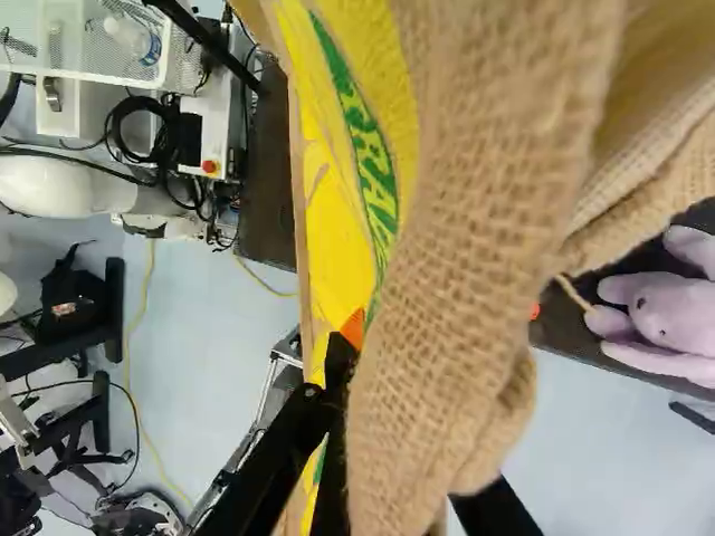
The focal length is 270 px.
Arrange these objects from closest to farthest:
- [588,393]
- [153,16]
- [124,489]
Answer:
[153,16] → [588,393] → [124,489]

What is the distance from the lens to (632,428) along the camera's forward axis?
3.910 feet

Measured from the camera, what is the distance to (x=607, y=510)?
1.30 metres

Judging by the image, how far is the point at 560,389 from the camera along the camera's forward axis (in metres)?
1.20

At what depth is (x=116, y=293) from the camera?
53.12 inches

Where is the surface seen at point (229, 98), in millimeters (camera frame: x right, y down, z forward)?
(-320, -419, 616)

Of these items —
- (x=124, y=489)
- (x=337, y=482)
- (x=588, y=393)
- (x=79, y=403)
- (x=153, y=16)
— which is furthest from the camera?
(x=124, y=489)

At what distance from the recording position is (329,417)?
12.0 cm

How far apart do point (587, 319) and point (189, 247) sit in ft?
4.93

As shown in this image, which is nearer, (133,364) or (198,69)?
(198,69)

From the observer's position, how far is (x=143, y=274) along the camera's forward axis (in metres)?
1.34

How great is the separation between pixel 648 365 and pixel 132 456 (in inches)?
95.45

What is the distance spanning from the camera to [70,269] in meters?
1.33

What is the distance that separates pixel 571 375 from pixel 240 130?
1.55 m

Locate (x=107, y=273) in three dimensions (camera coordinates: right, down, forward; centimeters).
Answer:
(-132.0, -2.8, 134.0)

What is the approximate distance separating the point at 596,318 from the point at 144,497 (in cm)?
243.4

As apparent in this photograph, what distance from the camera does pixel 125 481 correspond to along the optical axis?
1.66m

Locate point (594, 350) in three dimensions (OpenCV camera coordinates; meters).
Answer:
(0.451, 0.142, 0.522)

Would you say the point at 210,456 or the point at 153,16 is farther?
the point at 210,456

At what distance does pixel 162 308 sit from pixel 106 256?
387mm

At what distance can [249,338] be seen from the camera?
4.395 ft

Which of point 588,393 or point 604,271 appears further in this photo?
point 588,393

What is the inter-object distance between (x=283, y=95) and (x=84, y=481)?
2701 mm
